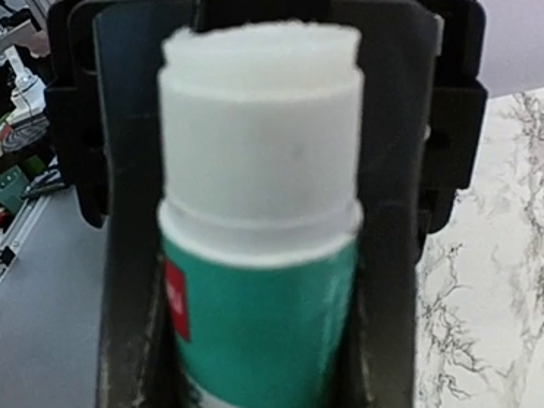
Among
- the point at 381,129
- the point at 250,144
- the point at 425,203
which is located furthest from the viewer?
the point at 425,203

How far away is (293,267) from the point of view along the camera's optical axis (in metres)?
0.043

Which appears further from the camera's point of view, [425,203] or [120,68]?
[425,203]

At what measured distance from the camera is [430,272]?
1.642ft

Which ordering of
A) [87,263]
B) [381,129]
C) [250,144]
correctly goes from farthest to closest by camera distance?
[87,263] → [381,129] → [250,144]

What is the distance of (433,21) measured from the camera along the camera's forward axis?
8.4 cm

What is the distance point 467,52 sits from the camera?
0.108 meters

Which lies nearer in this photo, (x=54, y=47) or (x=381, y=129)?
(x=381, y=129)

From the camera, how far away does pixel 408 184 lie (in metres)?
0.062

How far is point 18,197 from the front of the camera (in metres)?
2.436

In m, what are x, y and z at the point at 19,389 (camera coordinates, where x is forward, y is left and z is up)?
(0.582, 0.326, -0.252)

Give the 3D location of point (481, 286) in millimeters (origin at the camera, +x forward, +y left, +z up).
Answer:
(463, -205, -82)

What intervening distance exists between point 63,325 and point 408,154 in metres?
0.680

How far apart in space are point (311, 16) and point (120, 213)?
5.4 cm

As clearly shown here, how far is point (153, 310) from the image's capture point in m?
0.052

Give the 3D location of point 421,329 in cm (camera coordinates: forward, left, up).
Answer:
(45.8, -14.2, -11.9)

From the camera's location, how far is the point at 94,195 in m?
0.127

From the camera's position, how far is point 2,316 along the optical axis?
71.2cm

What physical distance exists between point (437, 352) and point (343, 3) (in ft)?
1.354

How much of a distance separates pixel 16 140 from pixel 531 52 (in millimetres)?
1665

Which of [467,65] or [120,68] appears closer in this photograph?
[120,68]

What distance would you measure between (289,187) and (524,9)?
0.716 metres

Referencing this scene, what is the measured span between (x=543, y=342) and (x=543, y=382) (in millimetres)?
39
